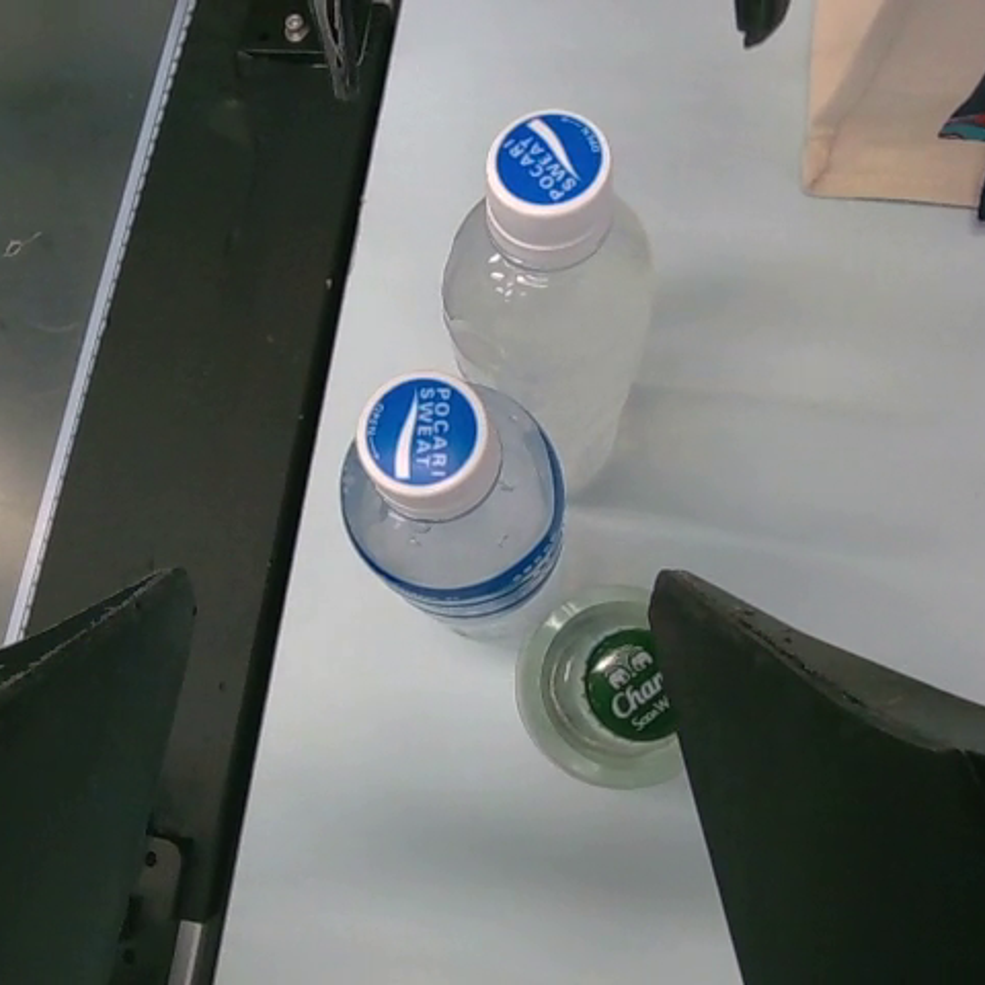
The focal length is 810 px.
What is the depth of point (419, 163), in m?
0.428
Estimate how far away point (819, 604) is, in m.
0.348
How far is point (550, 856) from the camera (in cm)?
34.1
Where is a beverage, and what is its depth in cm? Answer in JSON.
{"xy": [550, 265], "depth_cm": 20.0}
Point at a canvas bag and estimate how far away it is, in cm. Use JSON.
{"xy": [938, 97], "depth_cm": 34.7}
